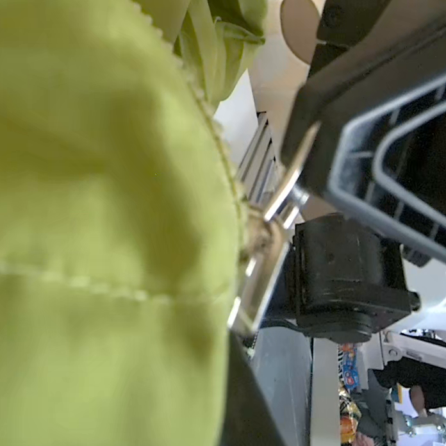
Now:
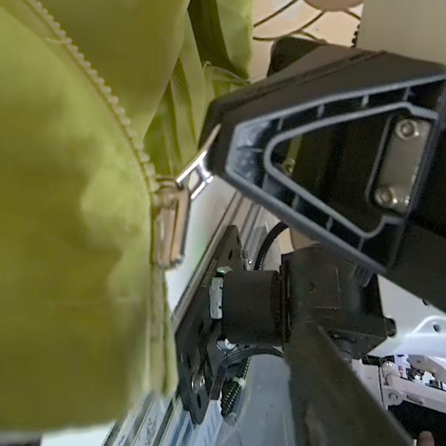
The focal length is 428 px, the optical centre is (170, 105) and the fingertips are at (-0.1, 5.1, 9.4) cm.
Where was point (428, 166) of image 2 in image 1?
out of view
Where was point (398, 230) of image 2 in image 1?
out of view
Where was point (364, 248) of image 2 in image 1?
out of view
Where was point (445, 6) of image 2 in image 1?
out of view
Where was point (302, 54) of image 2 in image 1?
[379, 7]
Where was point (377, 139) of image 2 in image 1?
out of view
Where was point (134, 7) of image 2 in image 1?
out of view
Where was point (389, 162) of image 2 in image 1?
out of view
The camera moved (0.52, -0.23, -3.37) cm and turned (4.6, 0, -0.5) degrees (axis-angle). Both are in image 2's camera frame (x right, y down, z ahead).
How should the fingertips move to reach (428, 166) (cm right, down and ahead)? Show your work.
Match in image 1: out of view, so can't triangulate
Depth ≈ 13.8 cm
Right of the camera ≈ 8.3 cm
Down from the camera ≈ 1.8 cm
Offset = (right, down, depth) - fingertips = (8.3, 1.8, 13.8) - (-0.1, 5.1, 9.4) = (8.4, -3.3, 4.4) cm
If I closed now, would that point be between the fingertips? no
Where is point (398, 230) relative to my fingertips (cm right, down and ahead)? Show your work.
Match in image 1: out of view, so can't triangulate
Depth ≈ 13.7 cm
Right of the camera ≈ 7.3 cm
Down from the camera ≈ 3.7 cm
Offset = (right, down, depth) - fingertips = (7.3, 3.7, 13.7) - (-0.1, 5.1, 9.4) = (7.4, -1.4, 4.3) cm
If I closed now, would that point be between the fingertips? no
